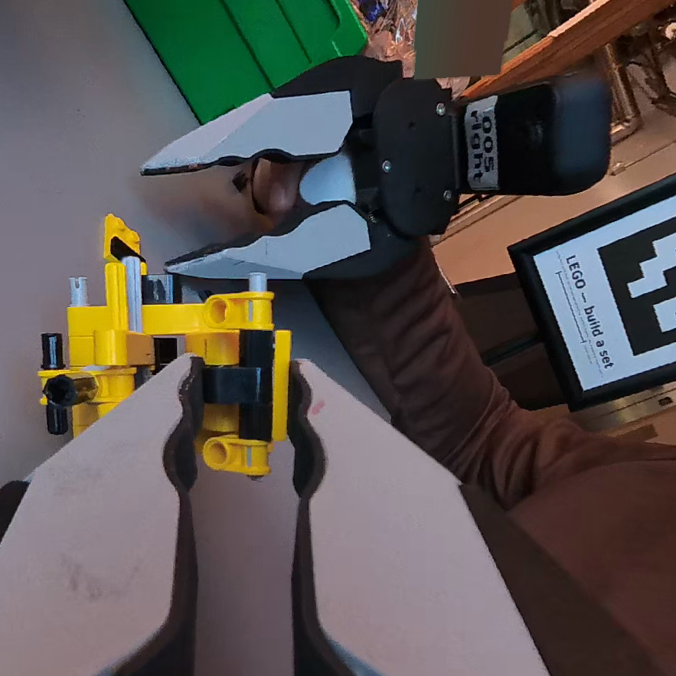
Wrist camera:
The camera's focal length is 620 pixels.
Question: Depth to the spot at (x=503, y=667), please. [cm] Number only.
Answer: 7

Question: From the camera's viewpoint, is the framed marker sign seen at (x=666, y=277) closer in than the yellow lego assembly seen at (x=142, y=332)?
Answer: no

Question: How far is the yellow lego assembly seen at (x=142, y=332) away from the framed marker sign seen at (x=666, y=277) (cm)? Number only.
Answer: 82

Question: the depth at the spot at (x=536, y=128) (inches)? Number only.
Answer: 11

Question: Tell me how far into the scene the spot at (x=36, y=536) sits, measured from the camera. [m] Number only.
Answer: 0.08

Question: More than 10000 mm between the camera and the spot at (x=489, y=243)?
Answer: no

